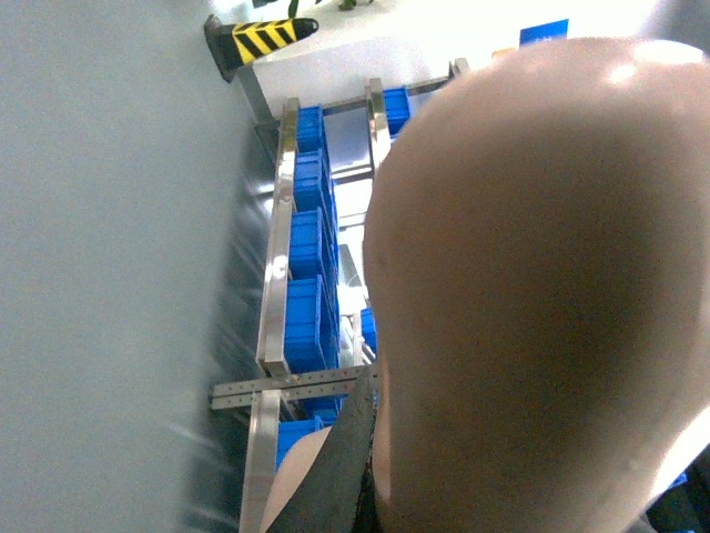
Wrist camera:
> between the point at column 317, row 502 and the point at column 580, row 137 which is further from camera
the point at column 317, row 502
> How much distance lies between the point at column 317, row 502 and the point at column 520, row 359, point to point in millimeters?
38 millimeters
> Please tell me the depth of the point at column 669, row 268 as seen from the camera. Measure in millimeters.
47 millimeters
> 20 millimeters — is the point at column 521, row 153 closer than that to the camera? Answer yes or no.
no
